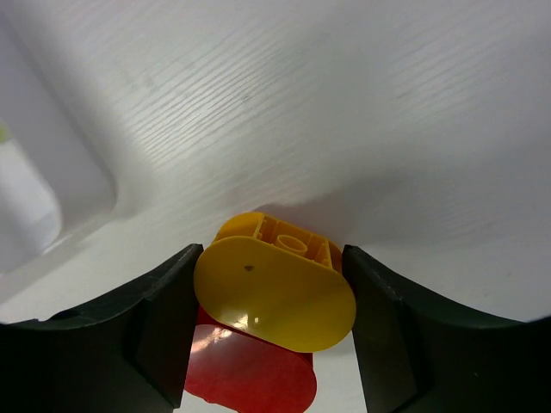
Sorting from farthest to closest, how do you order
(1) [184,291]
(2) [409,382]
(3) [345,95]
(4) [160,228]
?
(4) [160,228] → (3) [345,95] → (1) [184,291] → (2) [409,382]

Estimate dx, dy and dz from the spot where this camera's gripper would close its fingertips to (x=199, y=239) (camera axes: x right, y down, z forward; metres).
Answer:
(-0.038, -0.003, 0.028)

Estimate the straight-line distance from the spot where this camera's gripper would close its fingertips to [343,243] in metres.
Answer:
0.035

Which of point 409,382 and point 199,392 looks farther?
point 199,392

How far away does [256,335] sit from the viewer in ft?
0.418

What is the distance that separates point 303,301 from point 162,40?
127 mm

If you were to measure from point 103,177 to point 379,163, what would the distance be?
0.135 meters

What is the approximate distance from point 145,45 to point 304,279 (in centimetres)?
12.5

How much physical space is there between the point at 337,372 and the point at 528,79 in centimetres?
16.0

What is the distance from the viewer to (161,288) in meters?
0.096

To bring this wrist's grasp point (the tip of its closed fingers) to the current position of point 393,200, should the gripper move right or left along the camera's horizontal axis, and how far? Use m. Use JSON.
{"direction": "right", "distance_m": 0.052}

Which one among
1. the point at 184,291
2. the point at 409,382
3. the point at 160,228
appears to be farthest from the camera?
the point at 160,228

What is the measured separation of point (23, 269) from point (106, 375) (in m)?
0.196

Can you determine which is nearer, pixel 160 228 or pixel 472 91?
pixel 472 91

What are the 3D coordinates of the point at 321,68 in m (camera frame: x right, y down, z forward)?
(0.020, -0.056, 0.138)

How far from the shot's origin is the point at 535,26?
0.387ft

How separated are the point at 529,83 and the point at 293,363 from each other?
0.138 m

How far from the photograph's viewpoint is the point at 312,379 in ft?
0.444

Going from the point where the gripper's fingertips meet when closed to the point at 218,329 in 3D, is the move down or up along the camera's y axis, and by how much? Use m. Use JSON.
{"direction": "down", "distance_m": 0.028}

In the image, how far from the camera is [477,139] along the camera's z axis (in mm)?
133

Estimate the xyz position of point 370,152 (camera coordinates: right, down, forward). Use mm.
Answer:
(42, -22, 144)

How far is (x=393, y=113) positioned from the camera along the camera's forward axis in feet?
0.450

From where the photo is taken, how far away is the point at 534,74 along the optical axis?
0.122 meters

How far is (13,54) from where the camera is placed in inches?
6.26

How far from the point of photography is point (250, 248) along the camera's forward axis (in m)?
0.118

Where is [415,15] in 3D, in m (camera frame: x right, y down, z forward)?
(0.053, -0.071, 0.125)

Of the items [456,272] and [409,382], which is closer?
[409,382]
